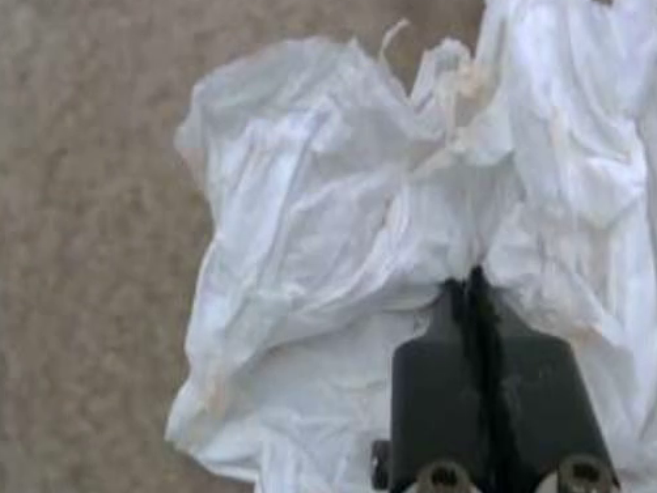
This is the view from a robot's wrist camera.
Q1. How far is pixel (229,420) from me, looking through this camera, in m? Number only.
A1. 0.131

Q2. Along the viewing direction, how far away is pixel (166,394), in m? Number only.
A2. 0.130

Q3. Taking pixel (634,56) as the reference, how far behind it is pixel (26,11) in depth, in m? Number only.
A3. 0.021

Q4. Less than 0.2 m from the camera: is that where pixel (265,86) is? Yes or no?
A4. yes

